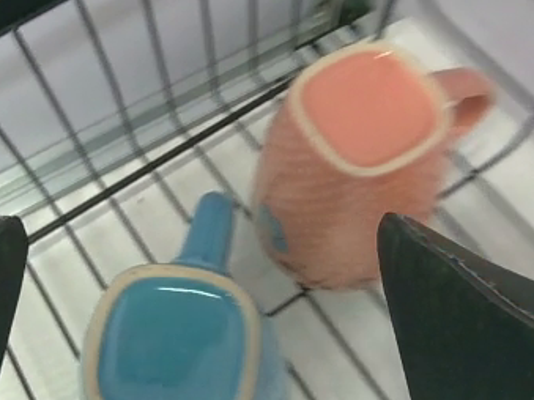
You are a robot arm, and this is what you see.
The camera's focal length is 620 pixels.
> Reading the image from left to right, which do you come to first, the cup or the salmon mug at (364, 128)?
the cup
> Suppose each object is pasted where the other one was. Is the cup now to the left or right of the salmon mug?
right
